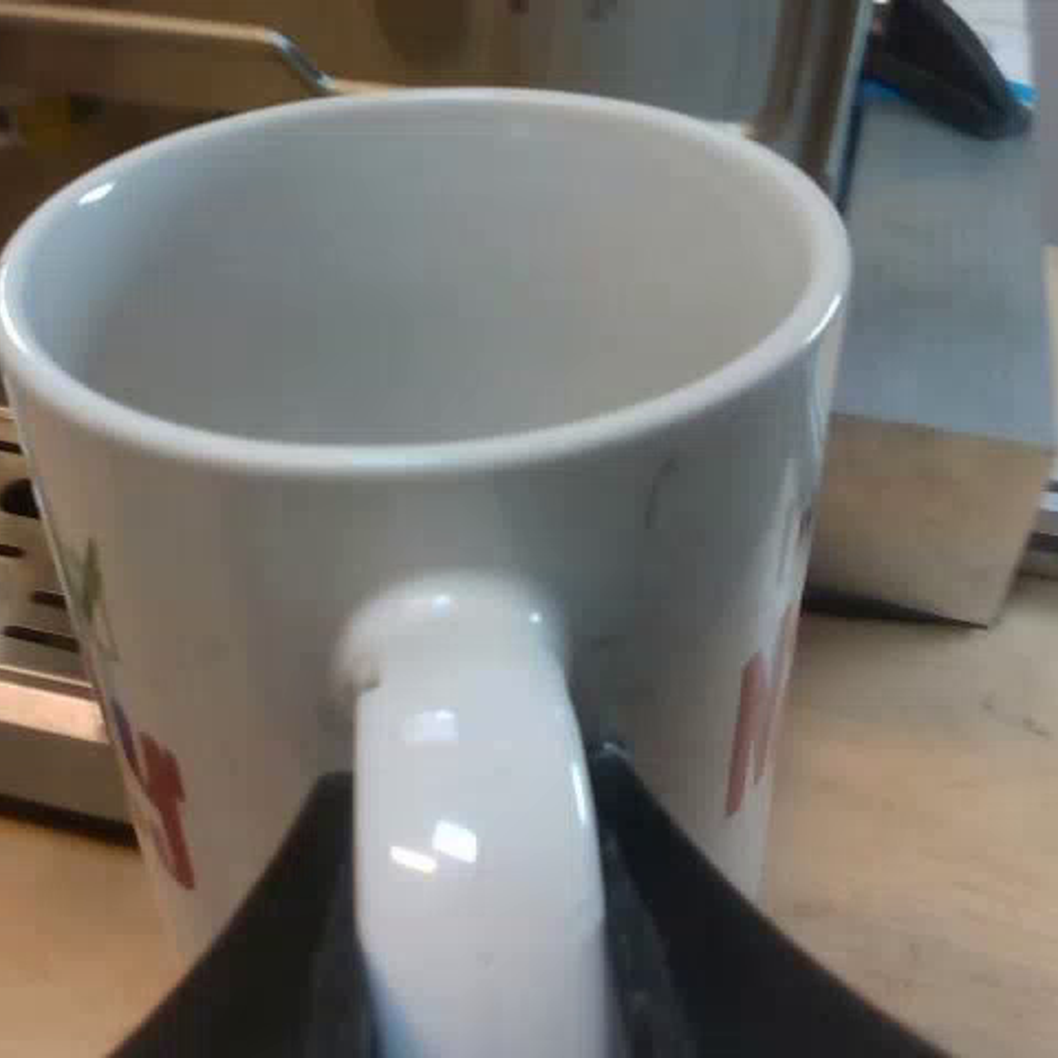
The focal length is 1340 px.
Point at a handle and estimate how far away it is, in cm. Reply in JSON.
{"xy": [479, 891], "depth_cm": 8.4}
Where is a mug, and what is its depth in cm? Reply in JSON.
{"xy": [419, 397], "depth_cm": 17.8}
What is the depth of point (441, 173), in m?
0.16
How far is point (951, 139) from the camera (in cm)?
59.2
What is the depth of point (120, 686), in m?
0.13
